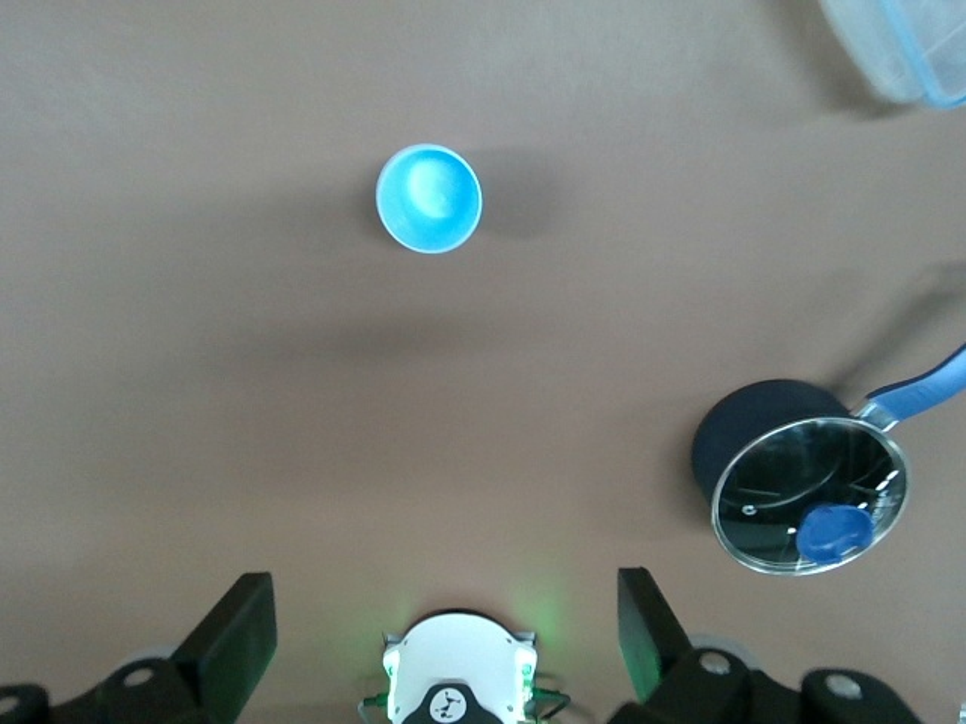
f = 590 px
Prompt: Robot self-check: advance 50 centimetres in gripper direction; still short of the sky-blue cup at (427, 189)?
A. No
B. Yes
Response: A. No

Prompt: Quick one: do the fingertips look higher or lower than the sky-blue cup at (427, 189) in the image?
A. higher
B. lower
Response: B. lower

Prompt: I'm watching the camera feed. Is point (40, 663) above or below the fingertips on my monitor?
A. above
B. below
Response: B. below

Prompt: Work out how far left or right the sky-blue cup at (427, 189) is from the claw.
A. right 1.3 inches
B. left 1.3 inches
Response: B. left 1.3 inches

